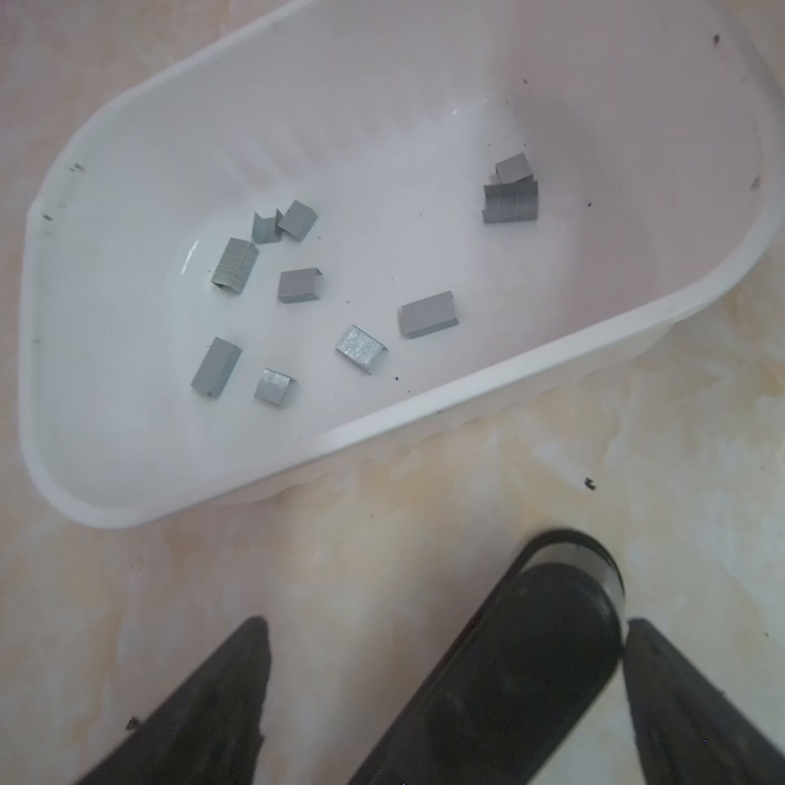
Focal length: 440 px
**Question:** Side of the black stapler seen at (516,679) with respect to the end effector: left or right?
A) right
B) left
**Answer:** A

